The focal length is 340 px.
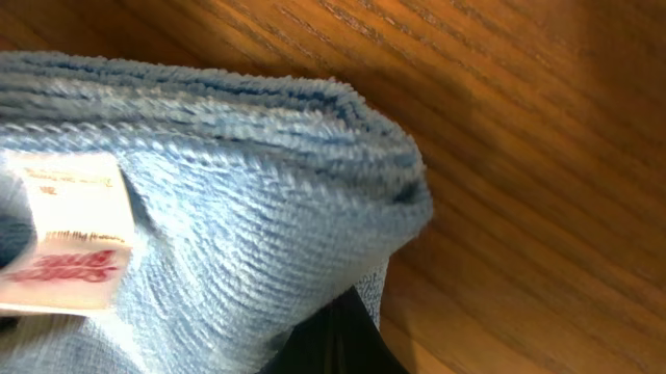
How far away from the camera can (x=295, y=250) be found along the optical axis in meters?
0.09

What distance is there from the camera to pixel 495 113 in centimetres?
9.6

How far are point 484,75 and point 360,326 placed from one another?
7.5cm

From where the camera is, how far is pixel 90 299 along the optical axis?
0.10 metres

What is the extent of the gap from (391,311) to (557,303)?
0.05 meters

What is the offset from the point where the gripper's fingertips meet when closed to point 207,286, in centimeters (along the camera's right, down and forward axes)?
(-3.5, -0.6, 0.3)

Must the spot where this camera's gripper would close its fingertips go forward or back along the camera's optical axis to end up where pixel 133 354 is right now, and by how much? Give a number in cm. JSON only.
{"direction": "forward", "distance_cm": 1.8}

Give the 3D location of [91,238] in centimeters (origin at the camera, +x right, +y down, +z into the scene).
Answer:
(-7.7, 1.7, 10.7)

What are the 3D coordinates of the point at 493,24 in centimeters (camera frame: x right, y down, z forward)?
(4.5, -4.4, 9.2)

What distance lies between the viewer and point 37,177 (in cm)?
10.4

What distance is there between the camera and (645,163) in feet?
0.30

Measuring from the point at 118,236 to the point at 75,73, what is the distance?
0.05 m

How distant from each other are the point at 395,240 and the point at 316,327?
3.3 centimetres

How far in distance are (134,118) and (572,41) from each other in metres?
0.12

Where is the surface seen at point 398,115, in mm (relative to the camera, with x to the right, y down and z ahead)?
(20, -21, 99)

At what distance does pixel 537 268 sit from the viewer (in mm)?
101

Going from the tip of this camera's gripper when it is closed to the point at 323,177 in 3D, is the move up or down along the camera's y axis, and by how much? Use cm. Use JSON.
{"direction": "up", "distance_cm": 3.7}

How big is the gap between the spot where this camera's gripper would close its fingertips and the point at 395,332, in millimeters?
31

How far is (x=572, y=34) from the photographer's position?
90mm

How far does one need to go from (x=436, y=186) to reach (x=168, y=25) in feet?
0.32

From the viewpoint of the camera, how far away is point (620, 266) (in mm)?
98

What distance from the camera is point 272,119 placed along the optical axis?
9.0 centimetres
